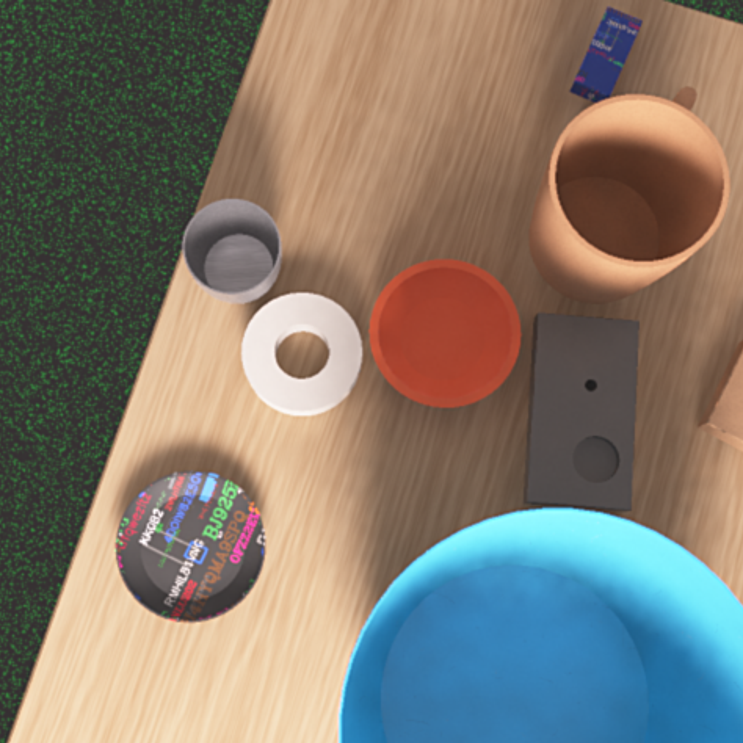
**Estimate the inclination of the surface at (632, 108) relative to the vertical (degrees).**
1 deg

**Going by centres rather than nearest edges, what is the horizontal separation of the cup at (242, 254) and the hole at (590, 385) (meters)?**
0.216 m

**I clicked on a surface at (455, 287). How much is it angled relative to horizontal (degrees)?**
41 deg

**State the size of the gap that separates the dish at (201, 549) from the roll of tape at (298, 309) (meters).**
0.050 m

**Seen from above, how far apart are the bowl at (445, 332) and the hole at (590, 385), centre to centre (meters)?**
0.088 m

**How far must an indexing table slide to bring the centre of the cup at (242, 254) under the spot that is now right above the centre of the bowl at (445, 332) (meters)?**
0.127 m

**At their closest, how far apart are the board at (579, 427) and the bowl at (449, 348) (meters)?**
0.011 m

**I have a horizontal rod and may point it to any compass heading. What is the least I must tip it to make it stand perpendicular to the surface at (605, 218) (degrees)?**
90 deg

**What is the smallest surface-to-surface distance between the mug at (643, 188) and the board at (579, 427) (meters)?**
0.010 m

